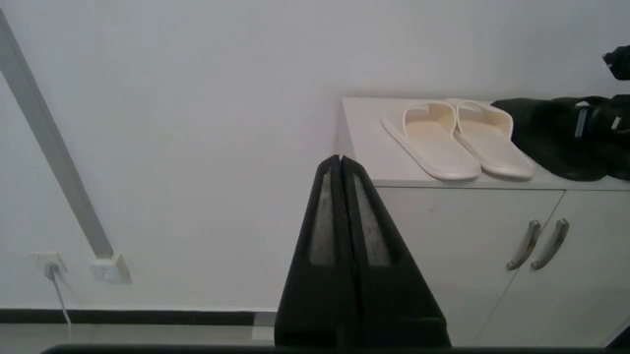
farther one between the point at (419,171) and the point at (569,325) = point at (569,325)
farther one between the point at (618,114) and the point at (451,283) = point at (451,283)
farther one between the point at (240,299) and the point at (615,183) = point at (240,299)
